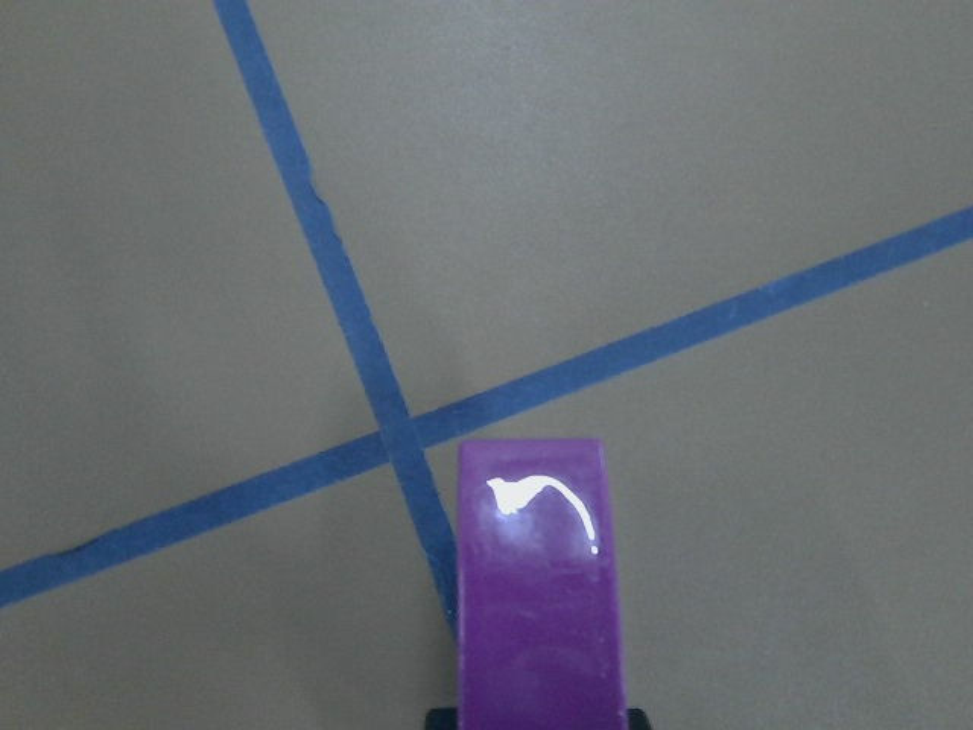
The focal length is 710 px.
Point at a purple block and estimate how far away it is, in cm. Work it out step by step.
Position in the image: (538, 584)
Endpoints: (459, 584), (616, 584)
Span in pixels = 616 - 459 = 157 px
Real span: about 3.2 cm
Distance = focal length * real span / span in pixels = 710 * 3.2 / 157 = 14.5 cm
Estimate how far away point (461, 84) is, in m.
0.23
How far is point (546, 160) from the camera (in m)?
0.23
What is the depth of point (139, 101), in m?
0.22
